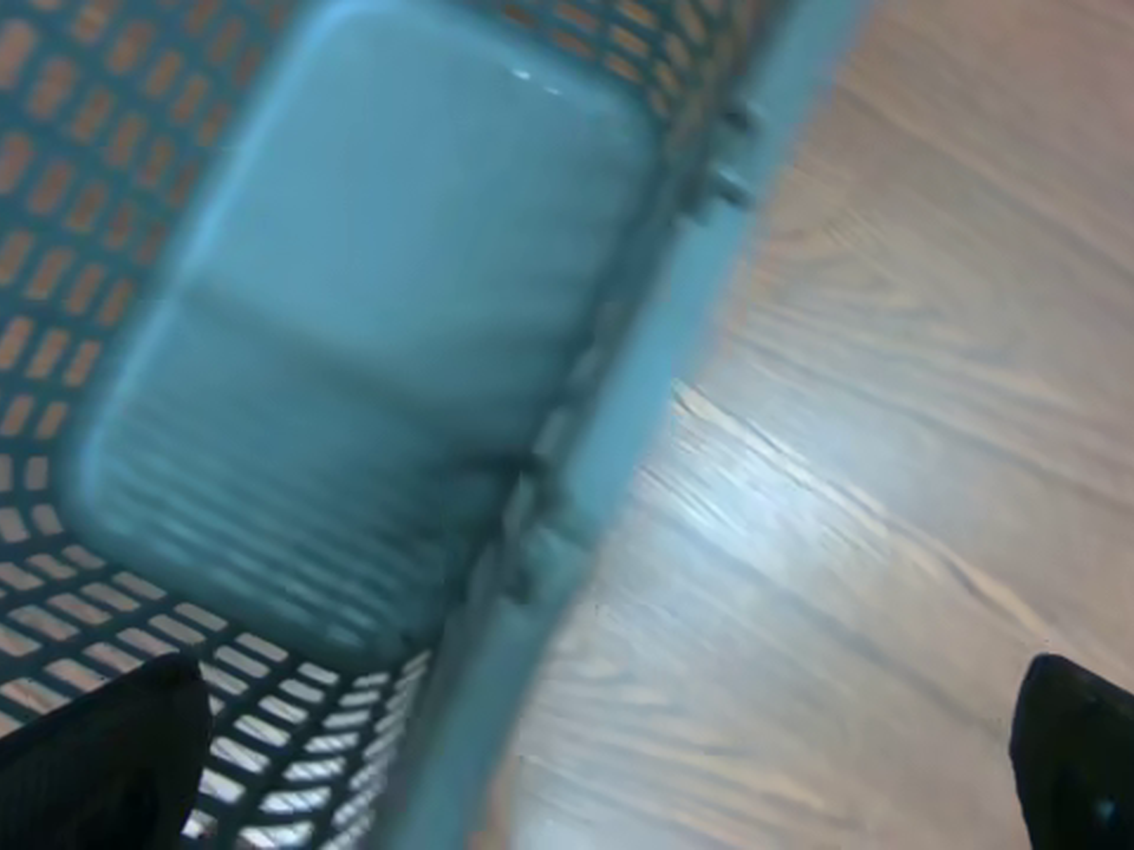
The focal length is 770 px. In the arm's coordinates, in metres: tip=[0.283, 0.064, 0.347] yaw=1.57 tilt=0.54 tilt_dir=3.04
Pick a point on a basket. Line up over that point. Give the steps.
Basket: pixel (251, 447)
Going straight down, the gripper lands at: (573, 603)
Gap right in the image ~ -0.174 m
Gap up in the image ~ 0.048 m
Image right, in the arm's axes = (cos(yaw), sin(yaw)) = (cos(1.57), sin(1.57)) = (0.001, 1.000)
Image up, in the arm's axes = (-sin(yaw), cos(yaw)) = (-1.000, 0.001)
Move = gap right * image right + gap up * image up = -0.174 * (0.001, 1.000) + 0.048 * (-1.000, 0.001) = (-0.048, -0.174) m
Goal = tip + move = (0.283, 0.064) + (-0.048, -0.174) = (0.235, -0.110) m
Distance to move = sqrt((-0.048)**2 + (-0.174)**2) = 0.180 m
Lined up already (within 0.02 m)? 0.180 >= 0.02, so no
